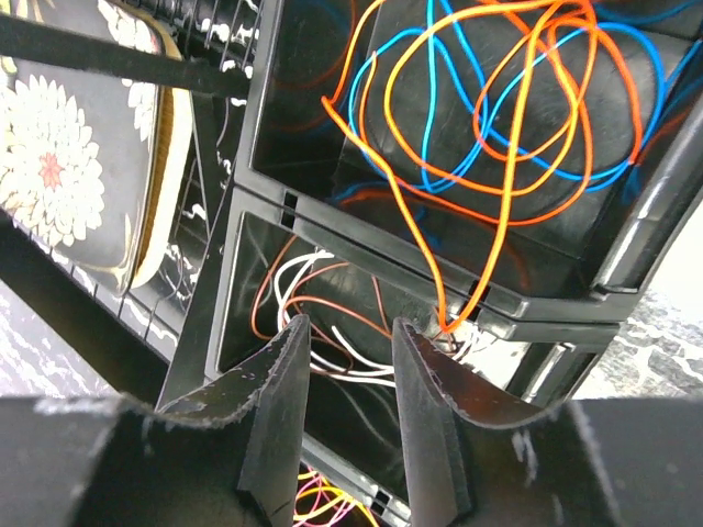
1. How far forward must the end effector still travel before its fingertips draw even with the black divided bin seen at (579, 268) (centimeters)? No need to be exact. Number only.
5
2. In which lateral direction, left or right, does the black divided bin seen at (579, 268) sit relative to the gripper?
right
